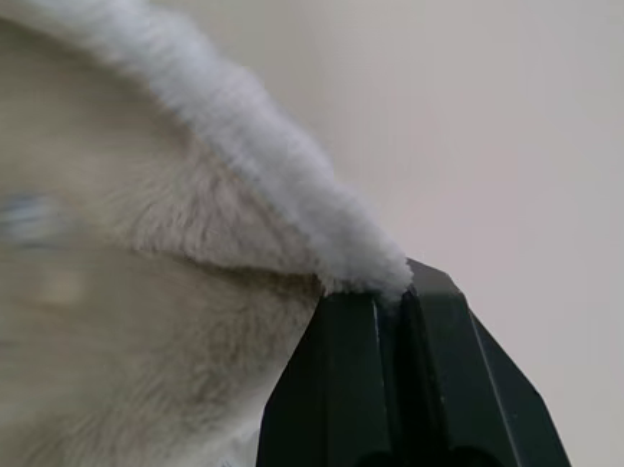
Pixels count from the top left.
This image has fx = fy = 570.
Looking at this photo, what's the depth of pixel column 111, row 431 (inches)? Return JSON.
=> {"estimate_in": 3.7}
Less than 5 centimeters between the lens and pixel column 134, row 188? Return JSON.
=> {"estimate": false}
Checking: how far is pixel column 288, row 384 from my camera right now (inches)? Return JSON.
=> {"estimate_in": 2.7}
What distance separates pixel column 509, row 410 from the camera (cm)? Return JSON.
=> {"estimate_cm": 6.4}
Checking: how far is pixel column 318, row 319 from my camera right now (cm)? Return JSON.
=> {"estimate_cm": 7.3}
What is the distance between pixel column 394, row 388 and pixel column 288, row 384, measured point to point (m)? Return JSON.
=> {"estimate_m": 0.013}
